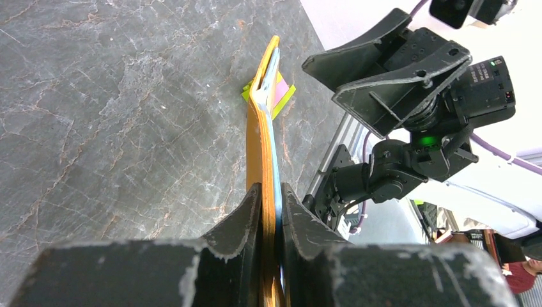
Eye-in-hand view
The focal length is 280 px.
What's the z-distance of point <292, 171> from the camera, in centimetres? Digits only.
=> 43
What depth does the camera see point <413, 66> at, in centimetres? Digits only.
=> 23
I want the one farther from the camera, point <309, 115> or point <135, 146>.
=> point <309, 115>
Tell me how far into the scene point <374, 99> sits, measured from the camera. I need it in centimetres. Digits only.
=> 24
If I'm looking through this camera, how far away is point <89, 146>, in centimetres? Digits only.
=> 22
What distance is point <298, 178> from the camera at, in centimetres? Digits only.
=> 43
